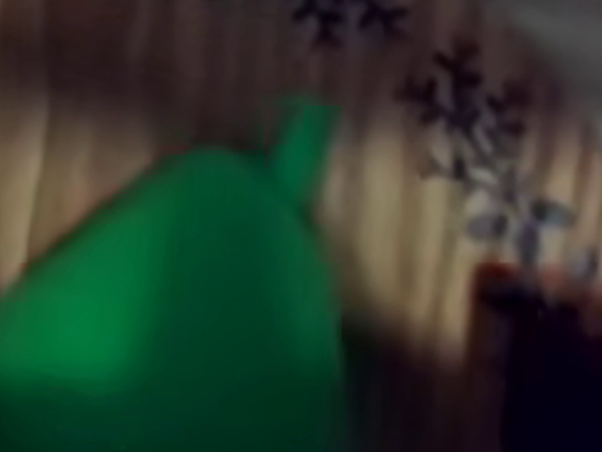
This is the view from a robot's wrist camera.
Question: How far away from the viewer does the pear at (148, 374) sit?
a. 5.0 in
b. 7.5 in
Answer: a

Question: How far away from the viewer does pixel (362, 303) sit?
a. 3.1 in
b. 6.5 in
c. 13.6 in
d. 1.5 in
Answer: b

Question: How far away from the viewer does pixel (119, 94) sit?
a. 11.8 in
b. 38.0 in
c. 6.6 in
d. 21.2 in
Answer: c

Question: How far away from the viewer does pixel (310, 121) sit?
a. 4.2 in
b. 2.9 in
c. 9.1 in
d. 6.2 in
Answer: d

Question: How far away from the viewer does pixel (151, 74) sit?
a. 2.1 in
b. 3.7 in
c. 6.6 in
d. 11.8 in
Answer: c

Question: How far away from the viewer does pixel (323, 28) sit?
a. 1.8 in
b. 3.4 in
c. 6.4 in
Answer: c

